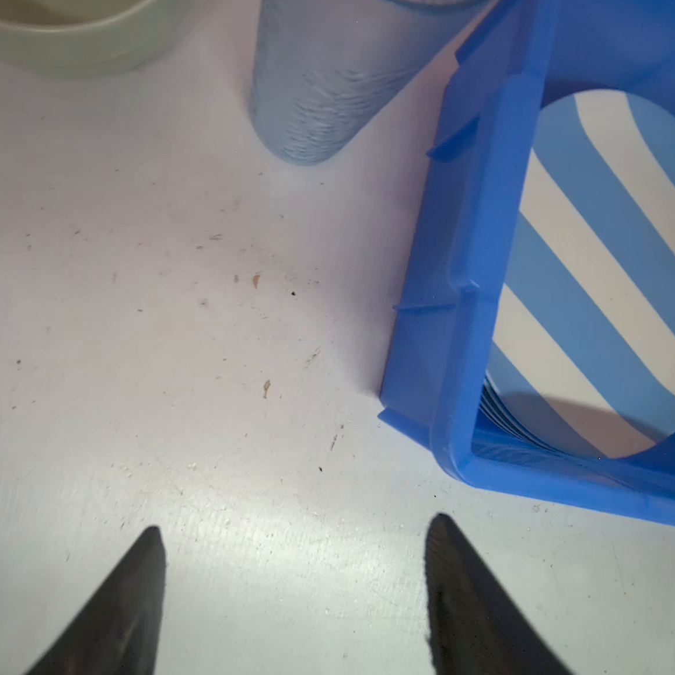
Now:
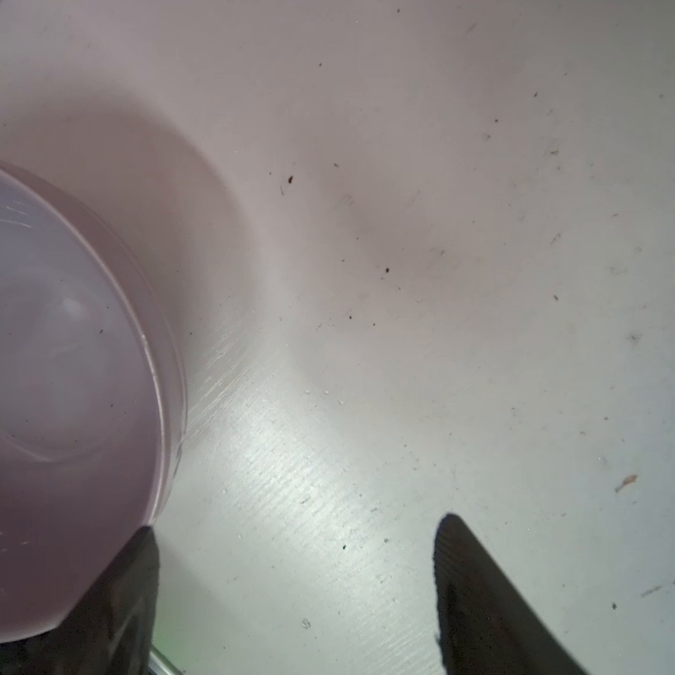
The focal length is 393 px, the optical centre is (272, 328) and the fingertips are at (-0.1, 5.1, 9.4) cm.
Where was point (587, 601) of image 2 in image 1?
[304, 478]
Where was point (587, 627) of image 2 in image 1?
[319, 494]
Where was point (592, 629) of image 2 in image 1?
[322, 493]
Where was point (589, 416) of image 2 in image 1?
[214, 364]
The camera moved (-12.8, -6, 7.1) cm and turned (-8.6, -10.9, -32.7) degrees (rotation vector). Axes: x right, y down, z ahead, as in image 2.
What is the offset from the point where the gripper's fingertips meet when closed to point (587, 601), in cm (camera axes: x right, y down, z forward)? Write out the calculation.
Match in image 1: (304, 478)
Lens distortion: small
Without the rotation = (304, 478) rotated by (8.6, 10.9, 32.7) degrees = (305, 432)
Parallax in x = 305 - 587 = -282 px
Pixels from centre = 305 - 272 = 33 px
Depth = (focal length × move right - pixels from centre × move ahead) / parallax = (393 × (-12.8) - 33 × 7.1) / (-282) = (-5030.4 - 234.3) / (-282) = -5264.7 / (-282) = 18.7 cm
Right of the camera ≈ 15.0 cm
Down from the camera ≈ 12.2 cm
From the fingertips = (right, down, depth) - fingertips = (15.0, 12.2, 18.7) - (-0.1, 5.1, 9.4) = (15.1, 7.1, 9.3) cm
Between the fingers? no
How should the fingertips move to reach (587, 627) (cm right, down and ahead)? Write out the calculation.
Match in image 1: (319, 494)
Lens distortion: small
Without the rotation = (319, 494) rotated by (8.6, 10.9, 32.7) degrees = (309, 453)
Parallax in x = 309 - 587 = -278 px
Pixels from centre = 309 - 272 = 37 px
Depth = (focal length × move right - pixels from centre × move ahead) / parallax = (393 × (-12.8) - 37 × 7.1) / (-278) = (-5030.4 - 262.7) / (-278) = -5293.1 / (-278) = 19.0 cm
Right of the camera ≈ 15.3 cm
Down from the camera ≈ 13.6 cm
From the fingertips = (right, down, depth) - fingertips = (15.3, 13.6, 19.0) - (-0.1, 5.1, 9.4) = (15.4, 8.5, 9.6) cm
Between the fingers? no
